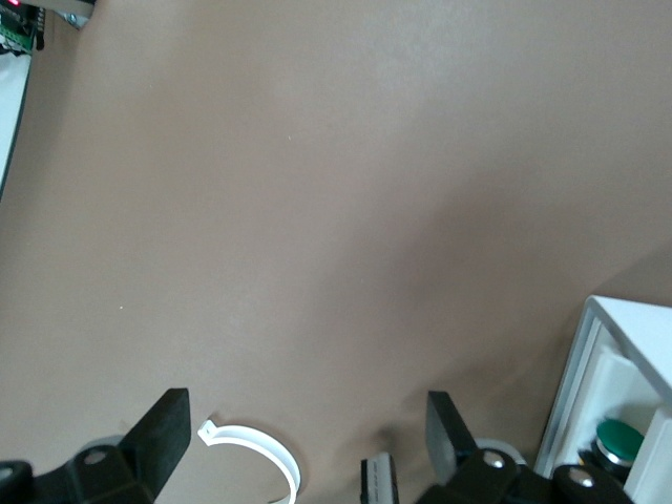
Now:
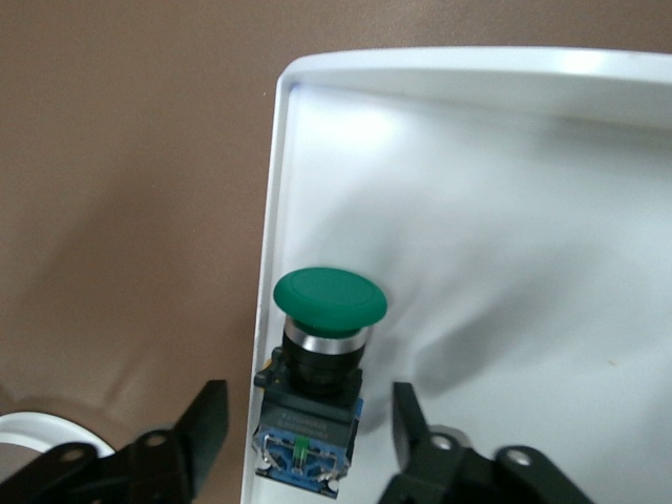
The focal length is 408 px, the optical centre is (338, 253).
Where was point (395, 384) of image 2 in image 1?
on the gripper
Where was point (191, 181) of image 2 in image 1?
[326, 317]
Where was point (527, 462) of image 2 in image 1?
on the gripper
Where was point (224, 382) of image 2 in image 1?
on the gripper
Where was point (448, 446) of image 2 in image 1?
on the gripper
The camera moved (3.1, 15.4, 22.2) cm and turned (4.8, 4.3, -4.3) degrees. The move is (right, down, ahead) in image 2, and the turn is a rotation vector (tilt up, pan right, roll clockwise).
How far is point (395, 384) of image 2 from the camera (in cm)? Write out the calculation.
Same point in image 1: it moves with the camera, so can't triangulate
Depth by eye ≈ 14.9 cm
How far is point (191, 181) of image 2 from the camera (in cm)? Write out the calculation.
Same point in image 1: (326, 317)
Lens distortion: small
Without the rotation = (326, 317) rotated by (-4.8, -4.3, 4.3) degrees = (289, 351)
Disparity in y = 351 - 181 = 170 px
Pixels from centre = 351 - 253 = 98 px
Depth = (focal length · move down - pixels from centre · move ahead) / disparity = (408 · 15.4 - 98 · 22.2) / 170 = (6283.2 - 2175.6) / 170 = 4107.6 / 170 = 24.2 cm
